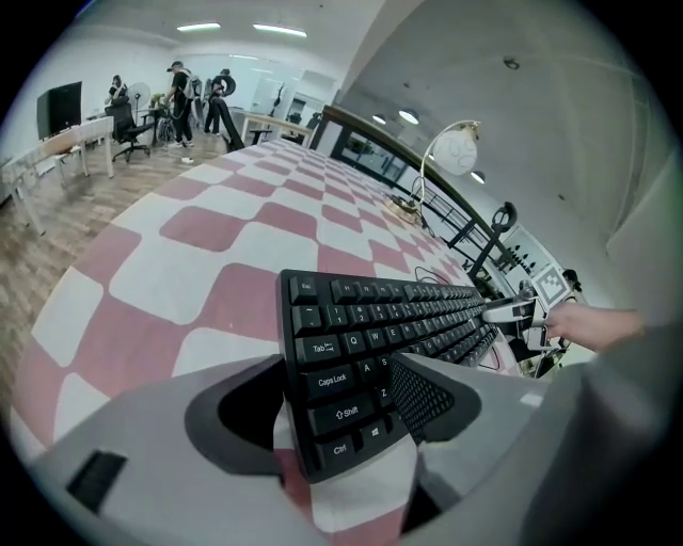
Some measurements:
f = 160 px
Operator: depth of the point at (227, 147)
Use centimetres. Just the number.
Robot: 97.0
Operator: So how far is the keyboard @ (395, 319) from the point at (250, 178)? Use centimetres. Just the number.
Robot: 33.2
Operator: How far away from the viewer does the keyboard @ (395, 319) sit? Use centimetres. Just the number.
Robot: 12.6
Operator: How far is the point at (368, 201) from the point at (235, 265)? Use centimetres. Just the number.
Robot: 44.4
